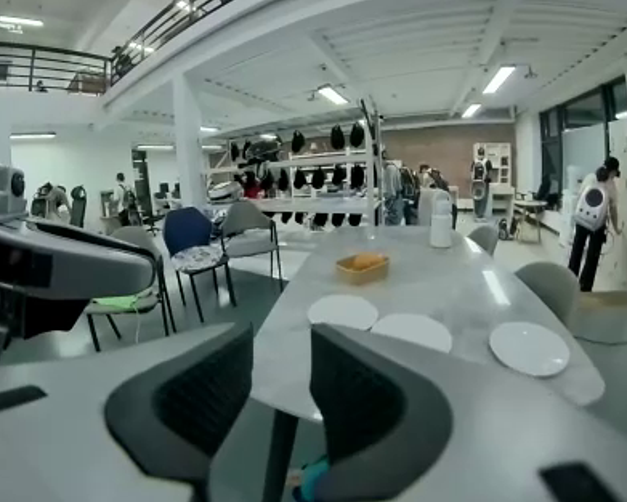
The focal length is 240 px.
Along the viewing direction, how far away is the point at column 109, row 71? Report lengths in feet.
Approx. 8.9 feet
Estimate depth: the point at column 137, row 45. Report lengths in feet.
Approx. 7.9 feet
How far does the camera sit from the point at column 188, row 146? Report lengths in feet.
Approx. 7.5 feet
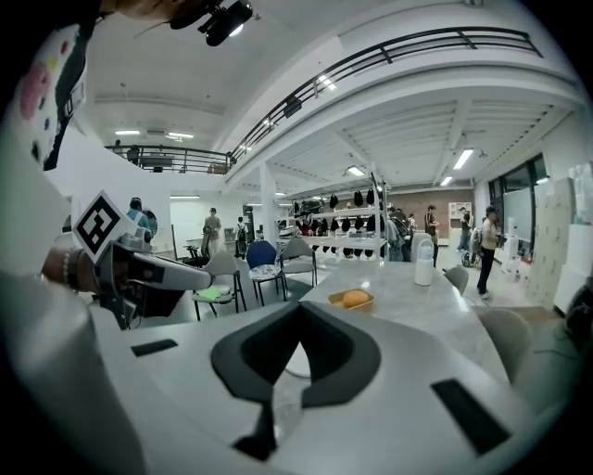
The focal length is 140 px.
Along the viewing direction, how far away is the point at column 305, row 245? Report lengths in feet.
Approx. 6.9 feet
Estimate depth: the point at column 390, row 295. Report lengths in feet.
Approx. 1.7 feet
How far does the camera sit from the point at column 326, row 228? Report lengths in feet.
Approx. 8.5 feet
